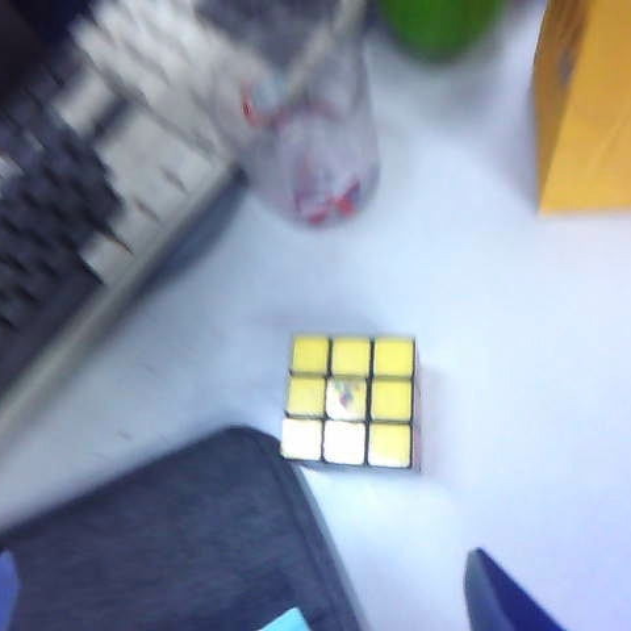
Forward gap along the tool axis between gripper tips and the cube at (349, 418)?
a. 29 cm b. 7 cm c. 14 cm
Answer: c.
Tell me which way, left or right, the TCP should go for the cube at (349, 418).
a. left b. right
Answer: b.
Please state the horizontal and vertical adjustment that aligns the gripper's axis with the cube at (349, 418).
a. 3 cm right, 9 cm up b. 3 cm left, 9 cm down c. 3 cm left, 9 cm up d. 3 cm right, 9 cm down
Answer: d.
